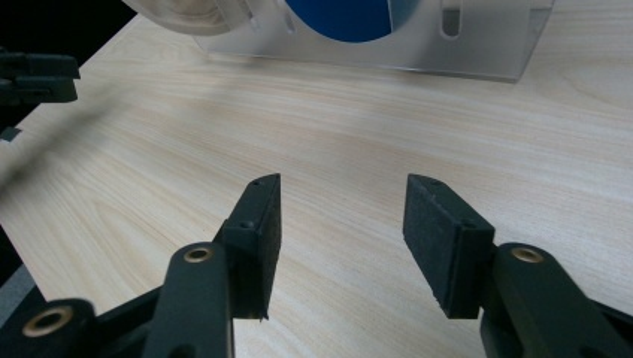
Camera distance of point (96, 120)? 358 mm
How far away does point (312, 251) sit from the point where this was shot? 168 mm
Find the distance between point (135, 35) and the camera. 470 mm
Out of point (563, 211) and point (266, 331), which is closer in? Point (563, 211)
